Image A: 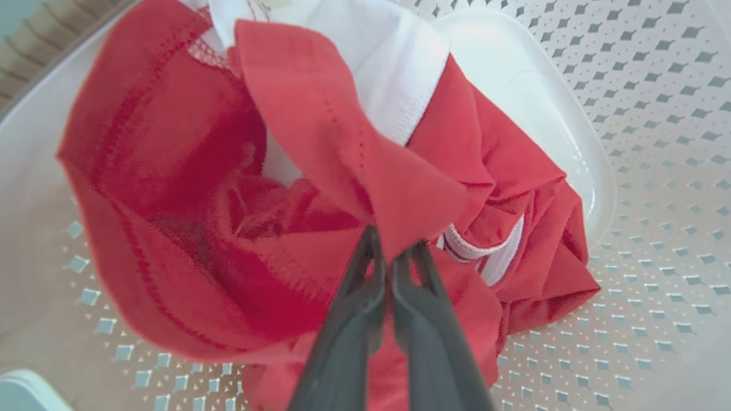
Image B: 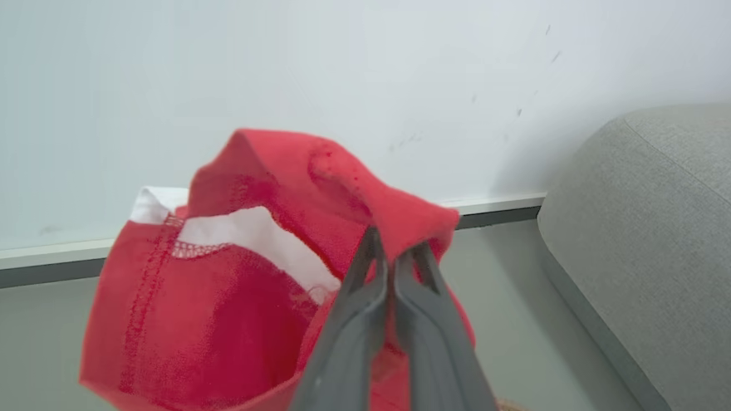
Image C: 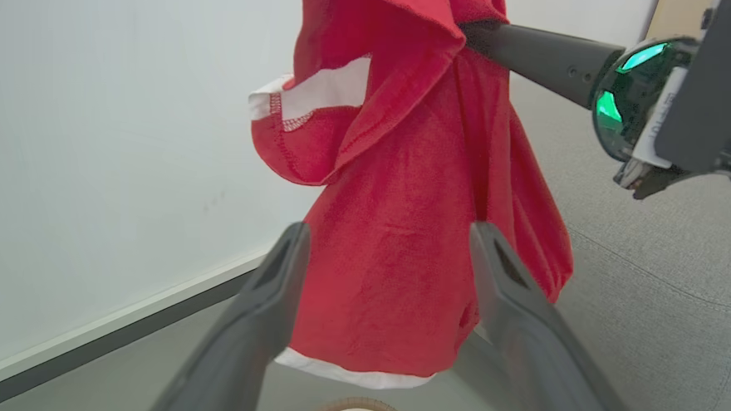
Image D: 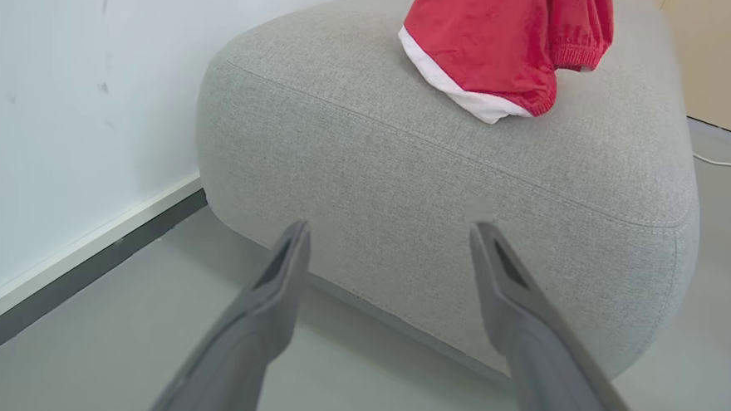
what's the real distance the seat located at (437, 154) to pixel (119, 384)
440mm
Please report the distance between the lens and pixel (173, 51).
537mm
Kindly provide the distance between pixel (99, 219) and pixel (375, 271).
381mm
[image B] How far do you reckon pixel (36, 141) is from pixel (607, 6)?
742mm
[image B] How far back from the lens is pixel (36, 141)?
466mm
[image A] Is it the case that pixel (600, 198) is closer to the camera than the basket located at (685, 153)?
no
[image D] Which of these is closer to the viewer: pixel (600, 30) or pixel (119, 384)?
pixel (600, 30)
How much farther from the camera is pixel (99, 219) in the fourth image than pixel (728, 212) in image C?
127mm
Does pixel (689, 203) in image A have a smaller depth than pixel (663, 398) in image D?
yes
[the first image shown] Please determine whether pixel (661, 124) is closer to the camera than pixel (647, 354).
no
